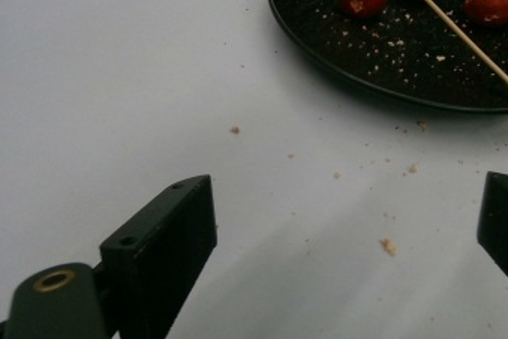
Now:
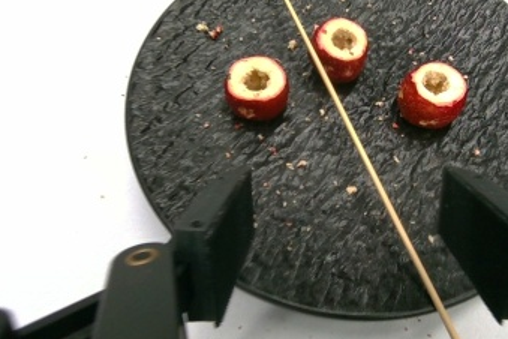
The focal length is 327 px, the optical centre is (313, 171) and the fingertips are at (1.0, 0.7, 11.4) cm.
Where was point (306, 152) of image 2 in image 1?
[399, 37]
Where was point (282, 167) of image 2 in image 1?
[382, 45]
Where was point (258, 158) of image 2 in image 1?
[364, 39]
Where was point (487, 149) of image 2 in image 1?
out of view
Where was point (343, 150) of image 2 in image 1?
[427, 38]
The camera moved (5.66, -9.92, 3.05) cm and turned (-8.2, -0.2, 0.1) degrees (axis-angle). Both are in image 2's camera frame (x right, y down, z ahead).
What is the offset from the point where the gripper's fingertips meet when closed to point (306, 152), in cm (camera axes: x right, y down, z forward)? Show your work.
Same point in image 1: (399, 37)
Lens distortion: small
Corrected for the turn = (399, 37) rotated by (8.2, 0.2, -0.1) degrees = (406, -22)
Parallax in y = -22 - 152 = -174 px
Pixels from centre = -22 - 171 = -193 px
Depth = (focal length × move down - pixels from centre × move ahead) / parallax = (327 × (-9.92) - (-193) × 3.05) / (-174) = (-3243.84 - (-588.65)) / (-174) = -2655.19 / (-174) = 15.3 cm
Right of the camera = (x - centre x) × depth / focal length = (306 - 313) × 15.3 / 327 = -0.3 cm
Down from the camera = (y - centre y) × depth / focal length = (152 - 171) × 15.3 / 327 = -0.9 cm
From the fingertips = (right, down, depth) - fingertips = (-0.3, -0.9, 15.3) - (1.0, 0.7, 11.4) = (-1.3, -1.6, 3.9) cm
Between the fingers? no
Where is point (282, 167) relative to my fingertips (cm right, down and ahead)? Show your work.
Same point in image 1: (382, 45)
Lens distortion: small
Corrected for the turn = (382, 45) rotated by (8.2, 0.2, -0.1) degrees = (388, -13)
Parallax in y = -13 - 167 = -180 px
Pixels from centre = -13 - 171 = -184 px
Depth = (focal length × move down - pixels from centre × move ahead) / parallax = (327 × (-9.92) - (-184) × 3.05) / (-180) = (-3243.84 - (-561.2)) / (-180) = -2682.64 / (-180) = 14.9 cm
Right of the camera = (x - centre x) × depth / focal length = (282 - 313) × 14.9 / 327 = -1.4 cm
Down from the camera = (y - centre y) × depth / focal length = (167 - 171) × 14.9 / 327 = -0.2 cm
From the fingertips = (right, down, depth) - fingertips = (-1.4, -0.2, 14.9) - (1.0, 0.7, 11.4) = (-2.4, -0.9, 3.5) cm
Between the fingers? no
